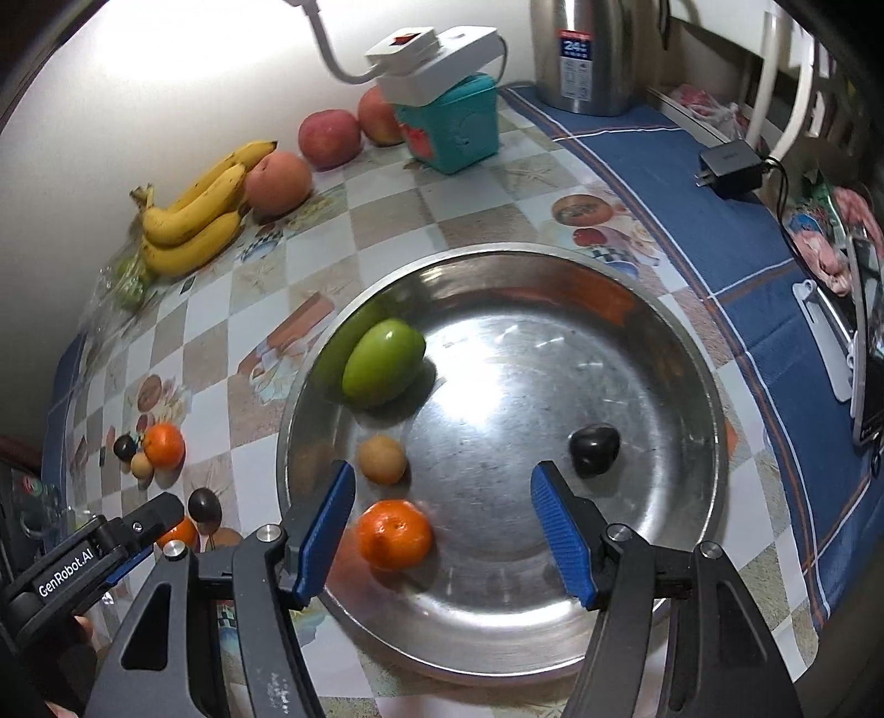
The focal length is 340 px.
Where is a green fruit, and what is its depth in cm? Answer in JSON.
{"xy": [385, 360], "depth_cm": 17.4}
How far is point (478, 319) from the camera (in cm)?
20.7
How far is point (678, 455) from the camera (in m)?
0.145
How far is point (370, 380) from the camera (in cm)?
17.6
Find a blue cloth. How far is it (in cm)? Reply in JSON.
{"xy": [630, 148], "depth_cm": 25.3}
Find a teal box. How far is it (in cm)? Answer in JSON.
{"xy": [449, 133], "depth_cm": 22.9}
